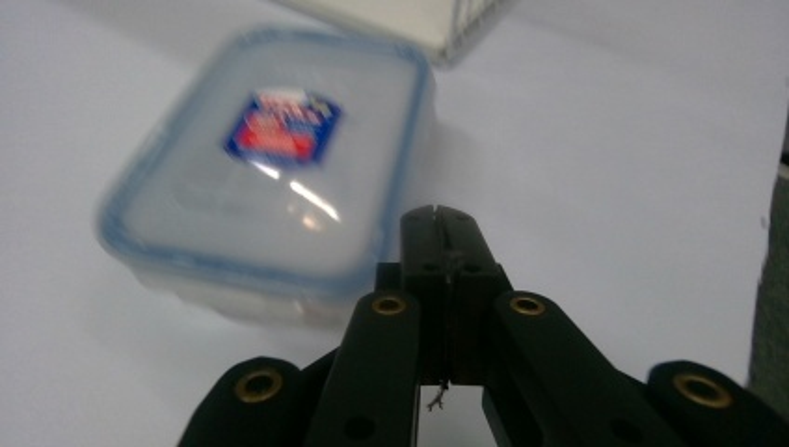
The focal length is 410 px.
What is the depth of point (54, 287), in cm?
16.4
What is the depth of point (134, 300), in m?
0.162
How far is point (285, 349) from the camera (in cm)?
15.2
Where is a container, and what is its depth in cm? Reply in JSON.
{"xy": [270, 159], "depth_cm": 13.7}
